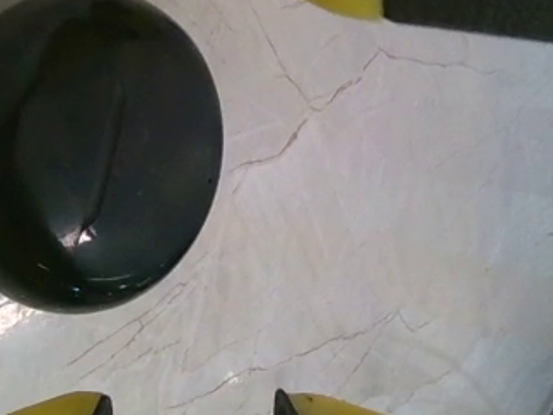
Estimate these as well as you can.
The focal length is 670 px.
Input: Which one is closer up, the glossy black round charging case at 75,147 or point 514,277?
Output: glossy black round charging case at 75,147
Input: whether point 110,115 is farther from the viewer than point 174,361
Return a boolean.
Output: false
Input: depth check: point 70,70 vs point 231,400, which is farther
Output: point 231,400
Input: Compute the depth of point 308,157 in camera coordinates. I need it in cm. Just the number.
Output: 17.0
